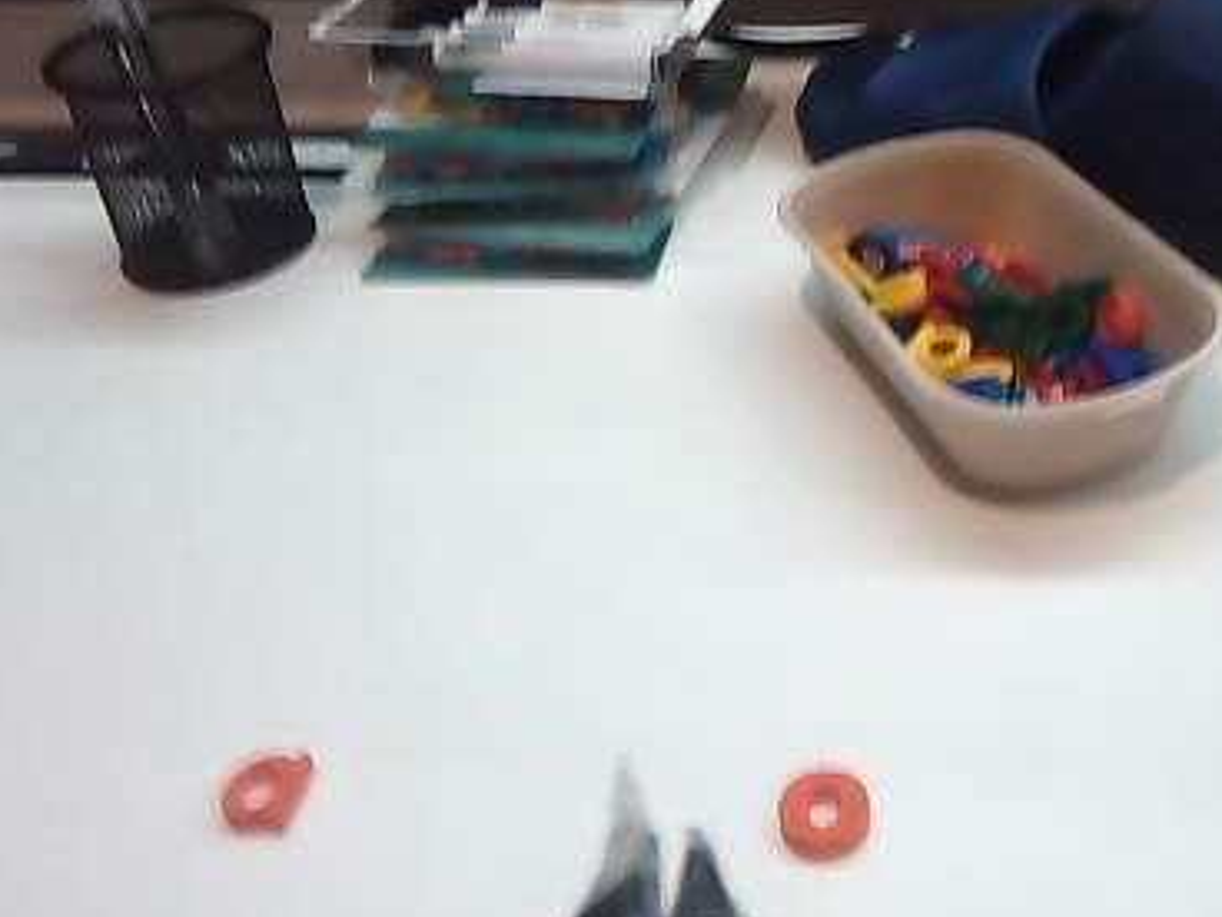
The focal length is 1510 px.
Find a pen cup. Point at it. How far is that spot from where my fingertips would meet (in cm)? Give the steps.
Where the fingertips would meet: at (664, 879), depth ≈ 9.6 cm
Pen cup: at (184, 144), depth ≈ 62.2 cm
Forward = object depth - fingertip depth = 62.2 - 9.6 = 52.6 cm
Right of the fingertips ≈ -24.6 cm
Down from the fingertips ≈ -9.7 cm
Straight-line distance = √(forward² + right² + down²) = √(52.6² + (-24.6)² + (-9.7)²) = 58.9 cm
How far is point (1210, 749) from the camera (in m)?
0.410
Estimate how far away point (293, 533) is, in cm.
51.2
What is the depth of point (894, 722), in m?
0.424
